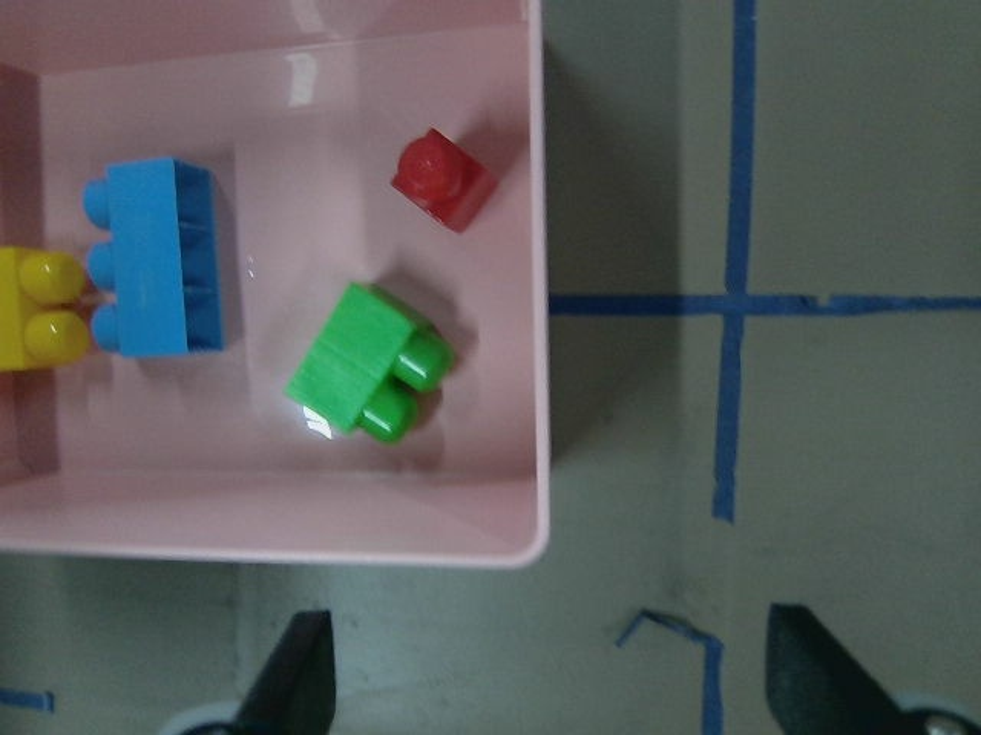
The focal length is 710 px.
The three-part move needed to put the fingertips on the red block located at column 440, row 179 is 3.6 centimetres left, 12.2 centimetres up and 16.7 centimetres forward.
Your fingertips get to the green block located at column 376, row 352 if you move the hand 6.7 centimetres left, 4.5 centimetres up and 17.5 centimetres forward.
The TCP reaches the yellow block located at column 42, row 336 after a tool-frame translation of 24.3 centimetres left, 5.1 centimetres up and 20.9 centimetres forward.
